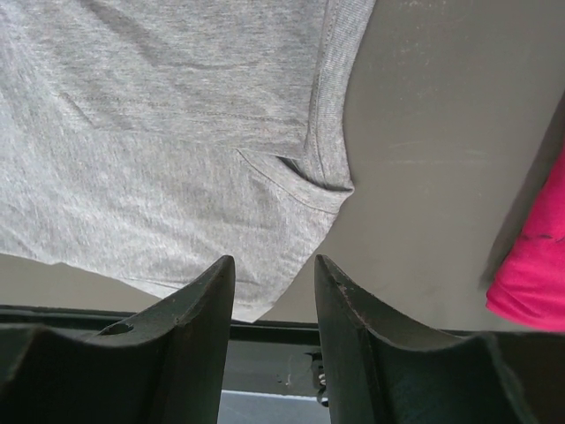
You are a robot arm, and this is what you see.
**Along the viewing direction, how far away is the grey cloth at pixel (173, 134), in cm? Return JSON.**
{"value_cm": 22.1}

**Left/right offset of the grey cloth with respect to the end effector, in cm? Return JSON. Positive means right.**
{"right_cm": -6.6}

